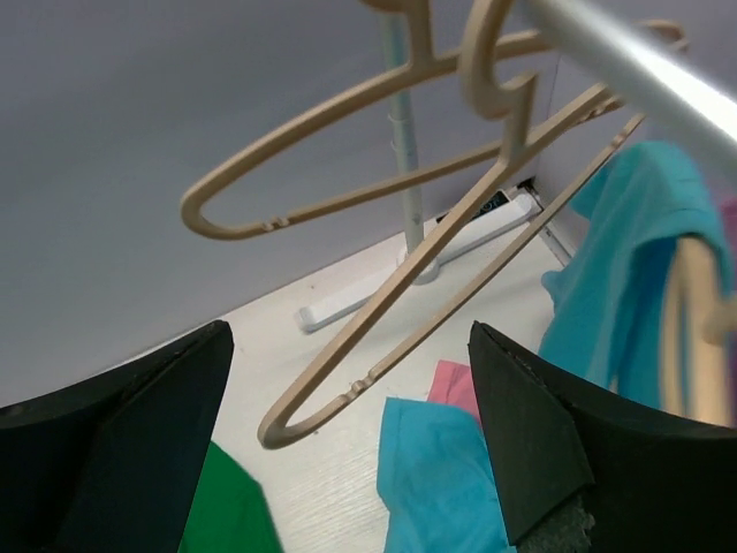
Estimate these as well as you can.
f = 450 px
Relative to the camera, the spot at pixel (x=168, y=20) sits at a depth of 34.6 cm.
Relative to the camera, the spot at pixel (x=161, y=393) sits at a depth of 9.9 cm.
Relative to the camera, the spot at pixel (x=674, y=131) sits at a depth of 13.7 cm.
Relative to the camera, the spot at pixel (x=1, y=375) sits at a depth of 58.2 cm.
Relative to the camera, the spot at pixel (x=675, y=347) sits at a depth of 18.6 cm.
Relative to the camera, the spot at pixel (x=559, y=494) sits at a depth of 8.0 cm.
